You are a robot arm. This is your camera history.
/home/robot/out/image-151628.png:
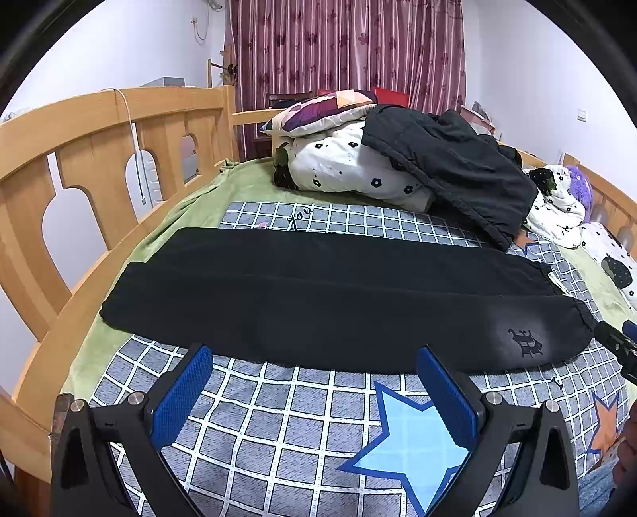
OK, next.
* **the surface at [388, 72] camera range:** 1637 mm.
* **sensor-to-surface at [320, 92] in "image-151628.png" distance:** 1799 mm.
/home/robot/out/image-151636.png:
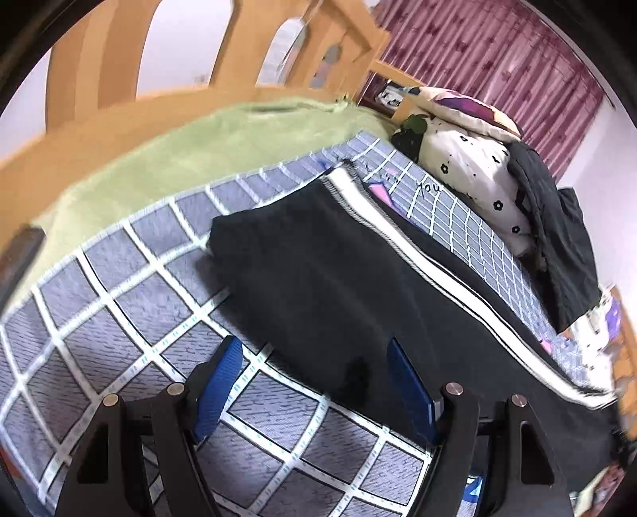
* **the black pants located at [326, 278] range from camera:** 159 mm.
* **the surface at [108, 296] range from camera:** 98 mm.
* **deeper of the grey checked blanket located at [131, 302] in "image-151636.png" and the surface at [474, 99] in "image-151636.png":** The surface at [474, 99] in "image-151636.png".
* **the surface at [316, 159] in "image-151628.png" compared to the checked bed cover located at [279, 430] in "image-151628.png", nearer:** The checked bed cover located at [279, 430] in "image-151628.png".
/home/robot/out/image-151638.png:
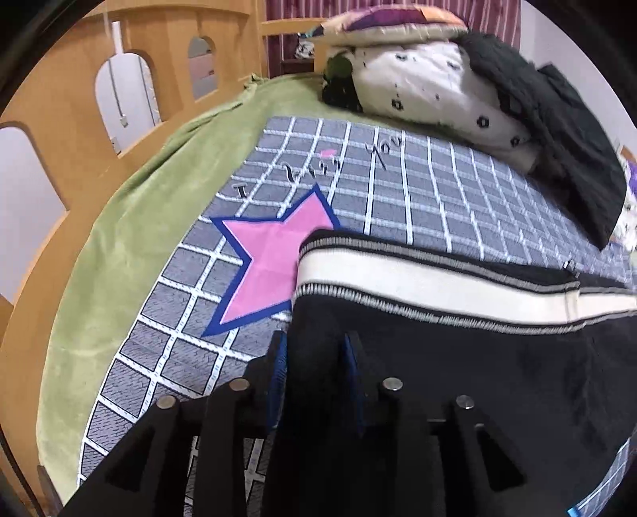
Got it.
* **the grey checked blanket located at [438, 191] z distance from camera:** 277 mm.
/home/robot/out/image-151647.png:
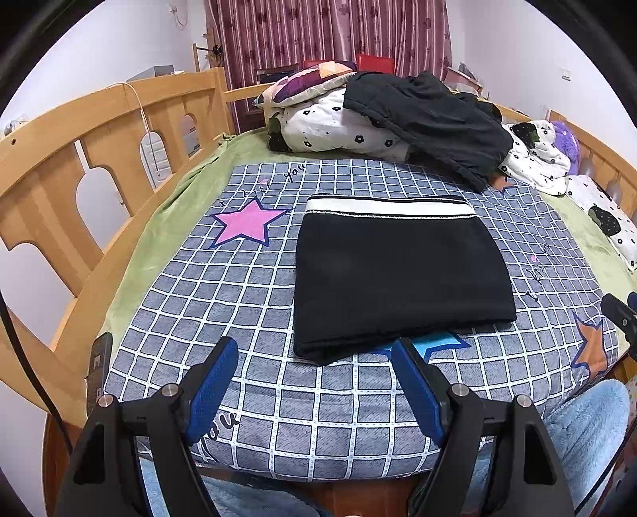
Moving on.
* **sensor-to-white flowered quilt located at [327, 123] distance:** 638 mm.
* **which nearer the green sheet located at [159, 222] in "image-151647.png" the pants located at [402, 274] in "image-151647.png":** The pants.
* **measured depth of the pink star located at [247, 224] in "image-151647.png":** 496 mm.
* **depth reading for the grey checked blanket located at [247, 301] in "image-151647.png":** 356 mm.
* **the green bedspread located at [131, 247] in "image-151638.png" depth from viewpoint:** 217 mm.
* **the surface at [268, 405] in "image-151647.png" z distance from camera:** 246 mm.
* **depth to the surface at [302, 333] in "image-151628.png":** 311 mm.
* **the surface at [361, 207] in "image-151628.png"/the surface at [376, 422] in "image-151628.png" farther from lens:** The surface at [361, 207] in "image-151628.png".
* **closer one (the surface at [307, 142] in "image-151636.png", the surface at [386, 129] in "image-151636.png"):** The surface at [307, 142] in "image-151636.png".
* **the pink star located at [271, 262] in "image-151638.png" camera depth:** 207 mm.
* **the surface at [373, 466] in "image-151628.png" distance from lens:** 184 mm.
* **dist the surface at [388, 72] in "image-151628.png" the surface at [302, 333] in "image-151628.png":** 2496 mm.
